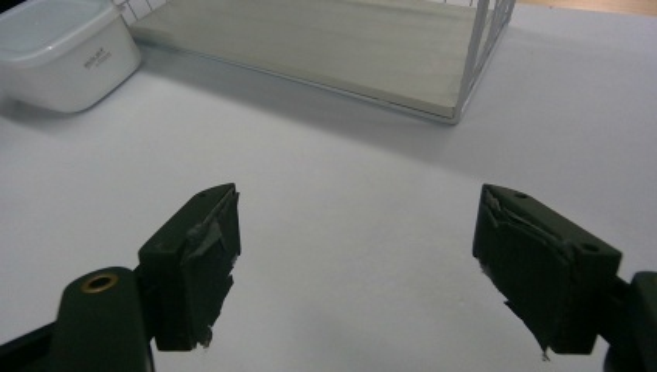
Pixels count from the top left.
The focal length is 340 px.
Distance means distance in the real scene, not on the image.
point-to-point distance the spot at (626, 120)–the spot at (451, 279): 0.18m
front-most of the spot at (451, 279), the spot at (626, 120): the spot at (451, 279)
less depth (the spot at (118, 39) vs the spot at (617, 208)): the spot at (617, 208)
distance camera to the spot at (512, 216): 0.08m
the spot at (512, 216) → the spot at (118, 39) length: 0.38m
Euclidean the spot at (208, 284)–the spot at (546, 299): 0.07m
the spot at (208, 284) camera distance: 0.08m
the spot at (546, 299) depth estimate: 0.07m
